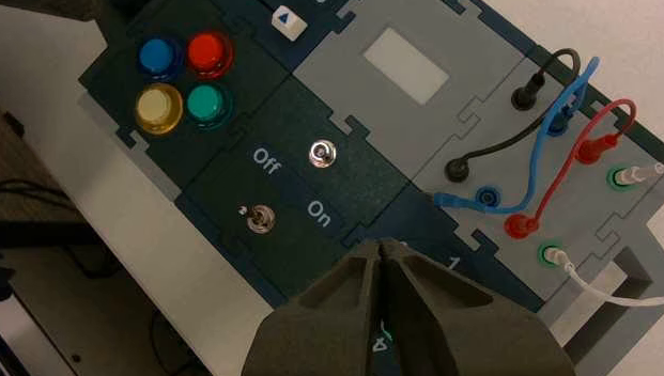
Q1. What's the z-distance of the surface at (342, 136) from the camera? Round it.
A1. 27 centimetres

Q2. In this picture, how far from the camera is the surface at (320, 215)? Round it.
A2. 27 centimetres

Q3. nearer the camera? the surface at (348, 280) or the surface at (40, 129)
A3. the surface at (348, 280)

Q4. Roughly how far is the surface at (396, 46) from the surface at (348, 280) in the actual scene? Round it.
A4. 20 centimetres

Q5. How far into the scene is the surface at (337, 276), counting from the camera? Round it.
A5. 11 centimetres

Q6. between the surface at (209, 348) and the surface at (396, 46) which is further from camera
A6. the surface at (209, 348)

